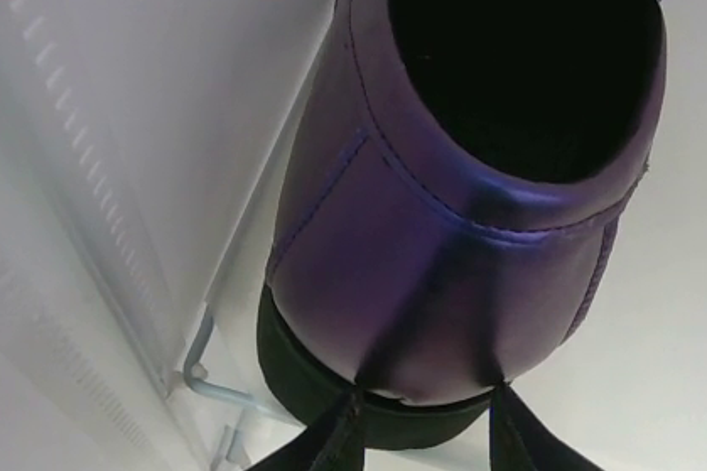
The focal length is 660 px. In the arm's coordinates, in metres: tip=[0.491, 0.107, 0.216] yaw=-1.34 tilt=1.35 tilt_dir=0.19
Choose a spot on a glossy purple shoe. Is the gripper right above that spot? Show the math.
Glossy purple shoe: at (496, 198)
Where the gripper would land: (422, 397)
Offset right in the picture ≈ 0.001 m
Offset up in the picture ≈ 0.010 m
Picture right, in the arm's axes = (cos(yaw), sin(yaw)) = (cos(-1.34), sin(-1.34)) = (0.229, -0.973)
Picture up, in the arm's axes = (-sin(yaw), cos(yaw)) = (0.973, 0.229)
Move = offset right × picture right + offset up × picture up = 0.001 × (0.229, -0.973) + 0.010 × (0.973, 0.229) = (0.010, 0.001) m
Target = tip + move = (0.491, 0.107) + (0.010, 0.001) = (0.501, 0.108) m
Length of the move = √(0.010² + 0.001²) = 0.010 m
Lined up (within 0.02 m)? 0.010 < 0.02, so yes
